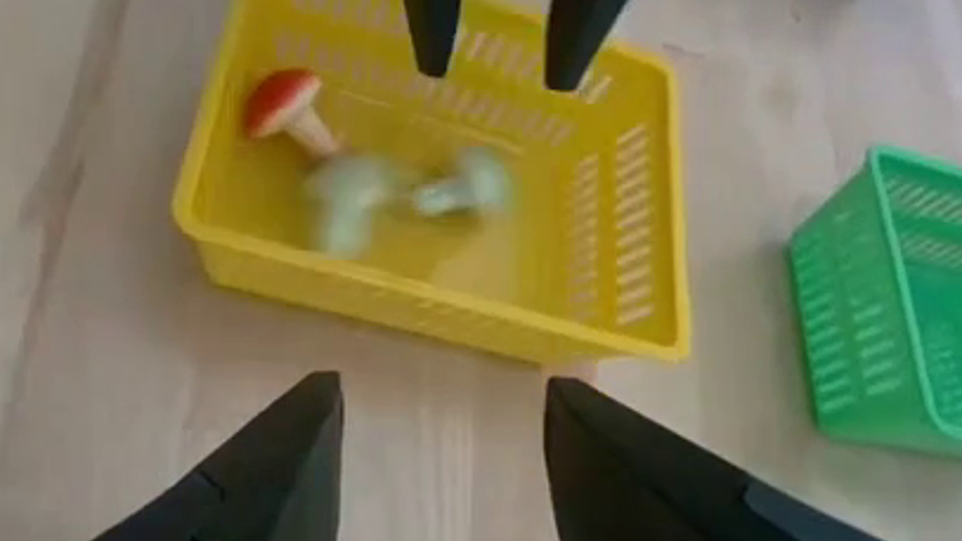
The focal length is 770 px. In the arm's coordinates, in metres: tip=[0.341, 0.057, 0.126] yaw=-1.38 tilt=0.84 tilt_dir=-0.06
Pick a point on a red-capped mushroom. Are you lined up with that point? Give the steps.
Red-capped mushroom: pixel (289, 105)
Going straight down, the gripper lands at: (287, 530)
Error right in the picture ≈ -0.012 m
Error up in the picture ≈ 0.127 m
Picture right, in the arm's axes = (cos(yaw), sin(yaw)) = (cos(-1.38), sin(-1.38)) = (0.190, -0.982)
Picture up, in the arm's axes = (-sin(yaw), cos(yaw)) = (0.982, 0.190)
Move = error right × picture right + error up × picture up = -0.012 × (0.190, -0.982) + 0.127 × (0.982, 0.190) = (0.122, 0.036) m
New position = tip + move = (0.341, 0.057) + (0.122, 0.036) = (0.463, 0.093) m
Length of the move = √(0.122² + 0.036²) = 0.127 m
Lined up (within 0.02 m)? 0.127 ≥ 0.02, so no
